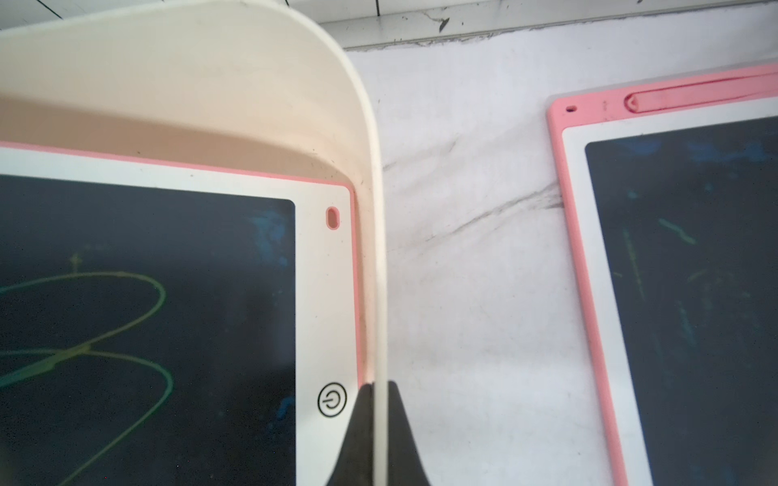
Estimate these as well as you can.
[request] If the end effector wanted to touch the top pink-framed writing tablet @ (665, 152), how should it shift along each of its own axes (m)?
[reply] right: 0.126m, up: 0.067m, forward: 0.062m
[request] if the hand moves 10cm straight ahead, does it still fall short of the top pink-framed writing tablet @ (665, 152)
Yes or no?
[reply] no
